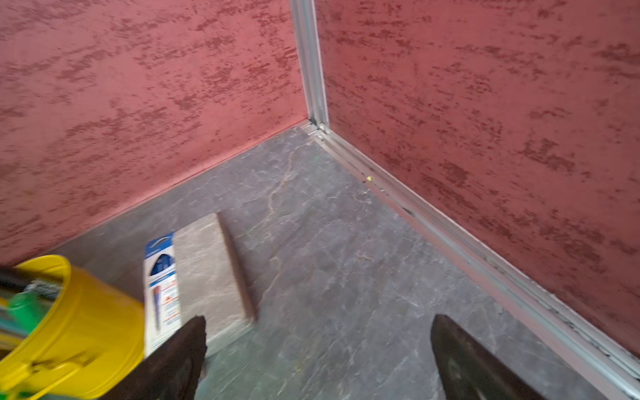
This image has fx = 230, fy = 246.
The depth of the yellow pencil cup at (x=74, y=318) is 19 cm.
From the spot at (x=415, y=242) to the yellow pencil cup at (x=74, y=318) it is 35 cm.
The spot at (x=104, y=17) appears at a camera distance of 30 cm.
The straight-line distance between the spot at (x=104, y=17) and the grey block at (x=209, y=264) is 33 cm.
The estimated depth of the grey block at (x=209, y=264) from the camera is 28 cm.
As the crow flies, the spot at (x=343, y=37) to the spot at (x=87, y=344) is 48 cm.
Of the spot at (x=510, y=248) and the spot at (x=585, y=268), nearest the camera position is the spot at (x=585, y=268).
